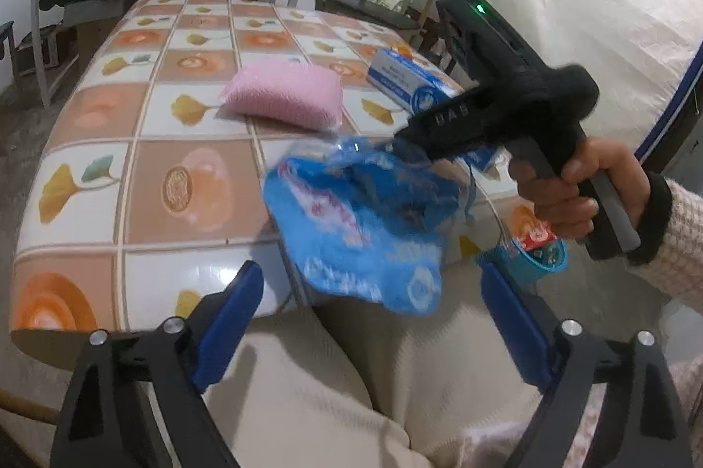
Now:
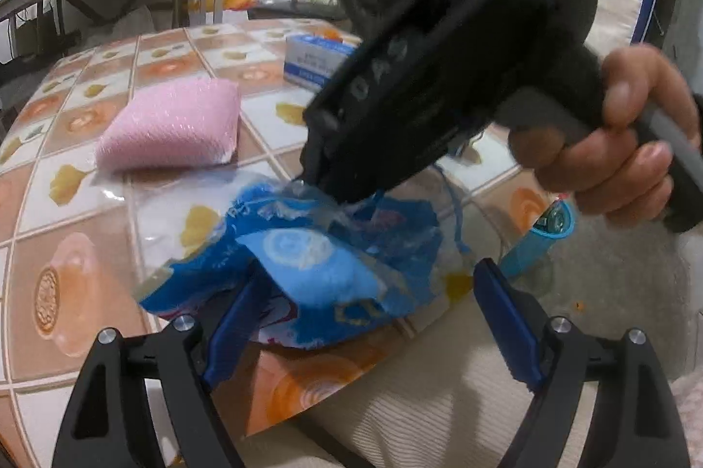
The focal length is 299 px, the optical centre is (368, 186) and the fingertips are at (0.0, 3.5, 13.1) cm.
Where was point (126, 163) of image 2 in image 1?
[254, 110]
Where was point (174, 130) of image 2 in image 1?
[302, 99]
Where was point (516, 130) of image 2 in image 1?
[515, 158]
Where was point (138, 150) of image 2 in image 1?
[269, 104]
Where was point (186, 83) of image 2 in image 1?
[291, 61]
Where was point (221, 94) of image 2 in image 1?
[331, 82]
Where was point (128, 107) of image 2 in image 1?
[247, 66]
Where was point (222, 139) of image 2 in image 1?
[335, 116]
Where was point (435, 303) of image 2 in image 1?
[451, 252]
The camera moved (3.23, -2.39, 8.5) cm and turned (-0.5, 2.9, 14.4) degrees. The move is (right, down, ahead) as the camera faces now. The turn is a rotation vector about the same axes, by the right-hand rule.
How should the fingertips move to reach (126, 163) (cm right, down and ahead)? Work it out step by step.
Same point in image 1: (254, 110)
Lens distortion: too large to triangulate
Depth ≈ 14.3 cm
Right of the camera ≈ -15.4 cm
Down from the camera ≈ -1.4 cm
Offset = (right, down, depth) - fingertips = (-15.4, -1.4, 14.3) - (0.0, 3.5, 13.1) = (-15.4, -4.9, 1.2) cm
Between the fingers? no
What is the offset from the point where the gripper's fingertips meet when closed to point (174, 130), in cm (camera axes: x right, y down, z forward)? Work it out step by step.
Same point in image 1: (302, 99)
Lens distortion: too large to triangulate
Depth ≈ 14.9 cm
Right of the camera ≈ -11.6 cm
Down from the camera ≈ -3.4 cm
Offset = (right, down, depth) - fingertips = (-11.6, -3.4, 14.9) - (0.0, 3.5, 13.1) = (-11.6, -6.9, 1.8) cm
Between the fingers? no
